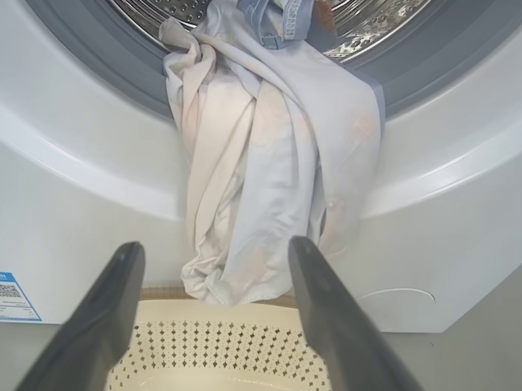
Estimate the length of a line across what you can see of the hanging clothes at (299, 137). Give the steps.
Actual size ≈ 12.9 cm
Edges: (185, 148), (383, 129)
Size in pixels = √((383 − 185)² + (148 − 129)²) = 199 px
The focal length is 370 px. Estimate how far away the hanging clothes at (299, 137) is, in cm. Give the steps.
Distance = focal length × actual size / size in pixels = 370 × 12.9 / 199 = 24.0 cm
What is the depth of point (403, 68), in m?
0.229
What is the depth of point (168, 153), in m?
0.261
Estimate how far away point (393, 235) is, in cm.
30.7
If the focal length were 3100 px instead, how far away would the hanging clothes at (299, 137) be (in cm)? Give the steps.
Distance = focal length × actual size / size in pixels = 3100 × 12.9 / 199 = 201.0 cm
